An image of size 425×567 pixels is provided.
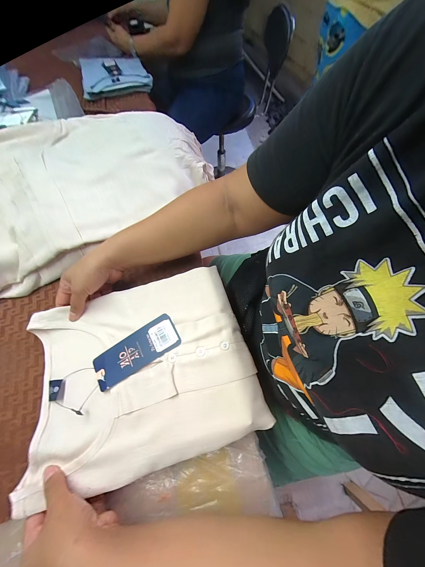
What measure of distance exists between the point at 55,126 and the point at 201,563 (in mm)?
680

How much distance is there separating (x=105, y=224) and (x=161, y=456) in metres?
0.350

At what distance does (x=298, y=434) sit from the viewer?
34.6 cm

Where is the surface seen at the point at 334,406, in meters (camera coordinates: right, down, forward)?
(0.098, 0.099, 0.163)

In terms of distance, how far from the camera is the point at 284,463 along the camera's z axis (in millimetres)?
361

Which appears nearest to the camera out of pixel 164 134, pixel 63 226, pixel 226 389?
pixel 226 389

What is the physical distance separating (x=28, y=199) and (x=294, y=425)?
58.8cm

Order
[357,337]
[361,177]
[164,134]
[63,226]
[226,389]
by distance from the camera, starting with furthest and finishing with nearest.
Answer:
[164,134] → [63,226] → [226,389] → [357,337] → [361,177]

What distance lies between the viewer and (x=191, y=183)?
0.400m

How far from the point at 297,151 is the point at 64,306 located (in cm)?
36.2

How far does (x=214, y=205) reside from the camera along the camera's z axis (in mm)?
283

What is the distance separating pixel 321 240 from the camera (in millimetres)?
173

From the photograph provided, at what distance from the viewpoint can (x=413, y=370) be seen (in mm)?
123

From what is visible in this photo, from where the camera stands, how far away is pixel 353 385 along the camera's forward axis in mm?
152

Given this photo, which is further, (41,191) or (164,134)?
(164,134)

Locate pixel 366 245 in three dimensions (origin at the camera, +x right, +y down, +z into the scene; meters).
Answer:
(0.118, -0.029, 0.155)

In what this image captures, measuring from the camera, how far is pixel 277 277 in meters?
0.219

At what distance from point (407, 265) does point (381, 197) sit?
51 mm

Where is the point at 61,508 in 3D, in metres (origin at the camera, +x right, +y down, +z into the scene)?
(-0.146, 0.218, 0.196)

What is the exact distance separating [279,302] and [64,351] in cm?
30.1

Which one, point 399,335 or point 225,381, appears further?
point 225,381

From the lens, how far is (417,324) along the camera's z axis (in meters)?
0.133
